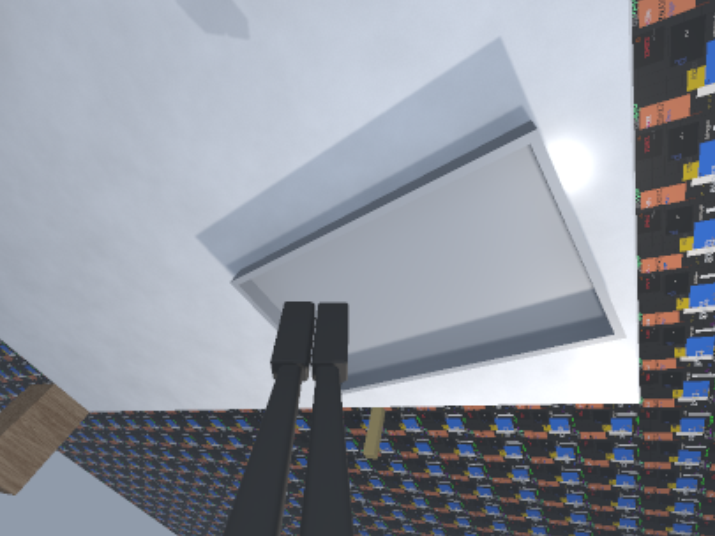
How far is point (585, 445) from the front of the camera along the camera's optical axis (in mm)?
1616

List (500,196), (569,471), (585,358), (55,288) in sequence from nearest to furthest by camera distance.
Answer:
(500,196) → (585,358) → (55,288) → (569,471)

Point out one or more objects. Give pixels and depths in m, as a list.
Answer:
- tray [449,270]: 0.265 m

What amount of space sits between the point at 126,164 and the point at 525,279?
0.324 m

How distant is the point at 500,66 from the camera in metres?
0.180

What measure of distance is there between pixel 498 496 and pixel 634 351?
2.257 m

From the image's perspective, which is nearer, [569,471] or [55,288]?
[55,288]

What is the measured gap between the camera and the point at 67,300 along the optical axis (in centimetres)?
42.1

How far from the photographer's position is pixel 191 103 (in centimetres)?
23.0

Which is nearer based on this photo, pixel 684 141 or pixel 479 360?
pixel 479 360

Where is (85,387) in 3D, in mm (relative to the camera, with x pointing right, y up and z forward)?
(-438, -188, 566)

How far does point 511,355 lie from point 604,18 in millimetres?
226

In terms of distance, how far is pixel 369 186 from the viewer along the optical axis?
24.0cm

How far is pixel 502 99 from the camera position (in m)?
0.189

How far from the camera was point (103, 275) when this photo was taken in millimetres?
374

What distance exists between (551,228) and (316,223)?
0.537 ft

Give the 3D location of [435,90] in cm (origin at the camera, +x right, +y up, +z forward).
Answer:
(4.5, 10.3, 19.4)

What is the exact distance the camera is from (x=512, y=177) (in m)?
0.212
